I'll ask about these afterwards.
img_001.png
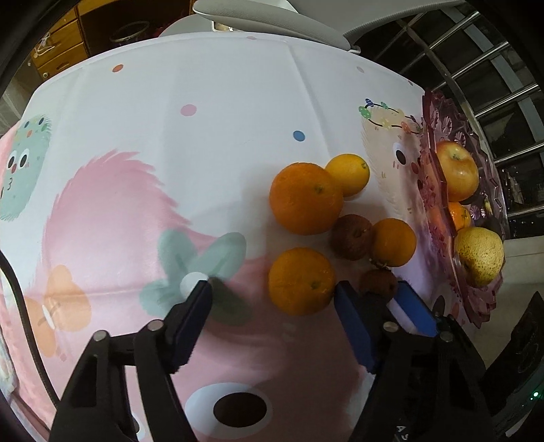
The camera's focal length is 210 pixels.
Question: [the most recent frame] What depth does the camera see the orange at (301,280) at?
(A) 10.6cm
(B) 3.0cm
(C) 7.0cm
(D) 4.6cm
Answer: A

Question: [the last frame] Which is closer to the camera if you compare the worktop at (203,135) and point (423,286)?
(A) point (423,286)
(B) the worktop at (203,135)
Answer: B

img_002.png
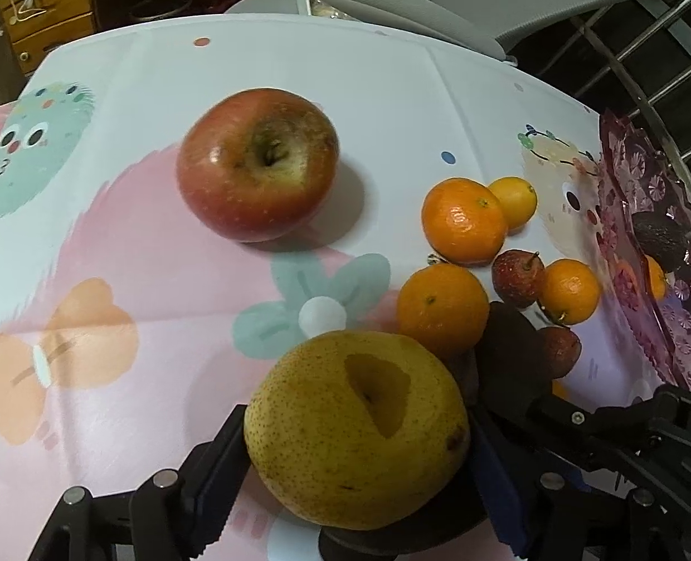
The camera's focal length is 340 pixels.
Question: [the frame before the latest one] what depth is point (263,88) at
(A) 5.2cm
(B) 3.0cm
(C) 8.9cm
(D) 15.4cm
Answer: D

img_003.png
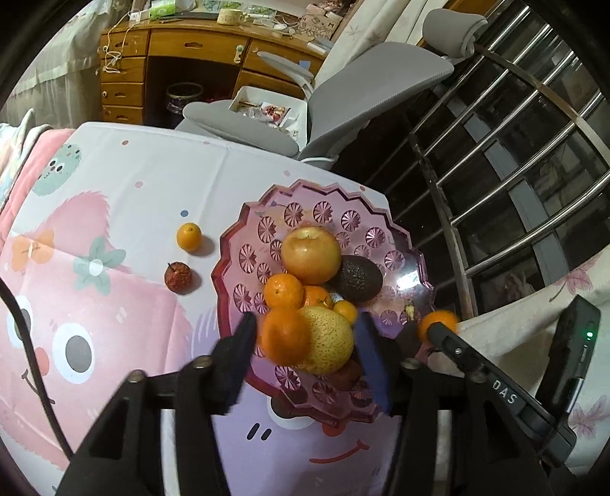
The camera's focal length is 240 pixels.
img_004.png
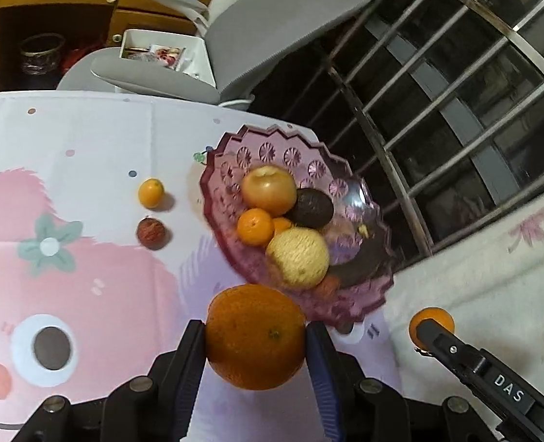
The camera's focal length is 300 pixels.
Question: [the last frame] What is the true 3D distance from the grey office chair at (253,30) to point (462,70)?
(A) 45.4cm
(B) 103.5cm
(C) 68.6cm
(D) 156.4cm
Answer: A

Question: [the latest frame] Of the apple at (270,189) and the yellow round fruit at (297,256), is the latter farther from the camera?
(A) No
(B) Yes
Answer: A

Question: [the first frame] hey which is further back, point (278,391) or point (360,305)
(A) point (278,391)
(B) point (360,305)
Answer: A

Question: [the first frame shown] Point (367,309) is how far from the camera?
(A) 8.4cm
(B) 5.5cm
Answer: A

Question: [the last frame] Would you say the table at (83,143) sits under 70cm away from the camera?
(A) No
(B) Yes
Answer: B

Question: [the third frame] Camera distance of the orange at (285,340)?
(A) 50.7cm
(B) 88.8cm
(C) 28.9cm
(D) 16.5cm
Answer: D

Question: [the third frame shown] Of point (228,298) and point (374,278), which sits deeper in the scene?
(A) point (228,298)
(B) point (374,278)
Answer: B

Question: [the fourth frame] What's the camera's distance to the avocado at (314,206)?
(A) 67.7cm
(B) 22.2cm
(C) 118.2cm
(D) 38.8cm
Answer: D

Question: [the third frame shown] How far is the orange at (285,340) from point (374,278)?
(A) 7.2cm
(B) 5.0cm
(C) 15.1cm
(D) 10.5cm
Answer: C

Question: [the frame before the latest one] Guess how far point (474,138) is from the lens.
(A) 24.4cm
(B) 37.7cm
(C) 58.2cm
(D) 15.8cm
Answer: B

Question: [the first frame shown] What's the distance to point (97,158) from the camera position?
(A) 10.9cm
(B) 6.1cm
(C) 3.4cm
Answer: A

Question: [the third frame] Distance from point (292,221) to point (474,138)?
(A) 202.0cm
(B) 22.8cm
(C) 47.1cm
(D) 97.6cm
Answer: C

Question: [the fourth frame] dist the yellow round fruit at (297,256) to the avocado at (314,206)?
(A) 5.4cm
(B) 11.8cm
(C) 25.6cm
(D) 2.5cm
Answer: B

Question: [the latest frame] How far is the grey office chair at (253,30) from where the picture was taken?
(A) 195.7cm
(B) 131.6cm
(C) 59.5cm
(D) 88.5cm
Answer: C

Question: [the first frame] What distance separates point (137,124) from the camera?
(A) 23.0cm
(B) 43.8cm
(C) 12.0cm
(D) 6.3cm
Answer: C

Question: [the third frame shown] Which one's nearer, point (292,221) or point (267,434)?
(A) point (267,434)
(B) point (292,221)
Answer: A

